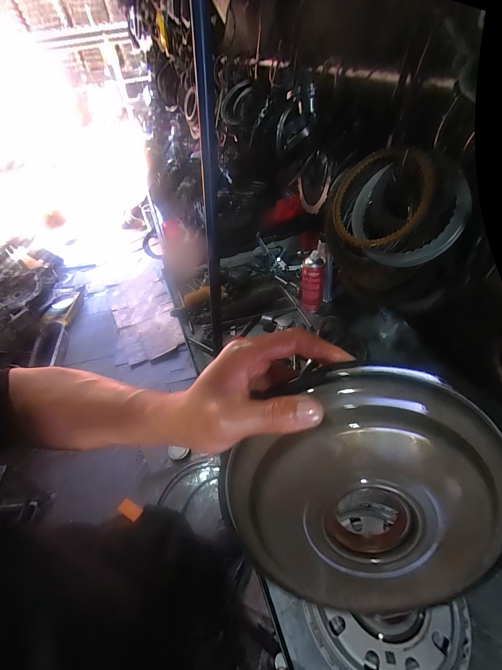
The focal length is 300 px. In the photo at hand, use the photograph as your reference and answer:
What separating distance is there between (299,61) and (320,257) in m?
0.568

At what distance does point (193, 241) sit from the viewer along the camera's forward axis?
50.24 inches

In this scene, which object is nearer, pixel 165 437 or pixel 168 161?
pixel 165 437

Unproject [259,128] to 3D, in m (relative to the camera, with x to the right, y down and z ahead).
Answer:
(0.025, -0.602, 0.866)

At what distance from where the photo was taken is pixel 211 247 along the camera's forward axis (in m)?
1.155

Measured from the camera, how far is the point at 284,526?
0.766 ft

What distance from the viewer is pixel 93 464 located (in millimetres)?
1391

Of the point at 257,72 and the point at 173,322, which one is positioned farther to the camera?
the point at 173,322

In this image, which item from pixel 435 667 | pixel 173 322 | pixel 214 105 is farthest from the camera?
pixel 173 322

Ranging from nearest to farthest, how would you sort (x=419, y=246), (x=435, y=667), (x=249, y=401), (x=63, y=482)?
(x=249, y=401)
(x=435, y=667)
(x=419, y=246)
(x=63, y=482)

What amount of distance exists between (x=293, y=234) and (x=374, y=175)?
65.5cm

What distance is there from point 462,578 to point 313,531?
12.1cm

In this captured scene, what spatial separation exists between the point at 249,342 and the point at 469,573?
245 mm

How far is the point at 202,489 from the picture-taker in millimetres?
1305

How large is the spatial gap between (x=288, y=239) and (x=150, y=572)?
1.088 meters

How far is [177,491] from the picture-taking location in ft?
4.272

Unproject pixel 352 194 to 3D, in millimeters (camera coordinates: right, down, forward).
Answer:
(194, -268, 564)

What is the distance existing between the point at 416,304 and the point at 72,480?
59.67 inches

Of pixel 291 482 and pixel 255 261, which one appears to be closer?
pixel 291 482

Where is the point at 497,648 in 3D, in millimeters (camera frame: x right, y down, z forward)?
(343, 437, 413)

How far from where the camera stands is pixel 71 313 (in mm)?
2256

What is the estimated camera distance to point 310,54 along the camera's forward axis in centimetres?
83.9

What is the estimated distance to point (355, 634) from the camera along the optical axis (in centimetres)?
36.1
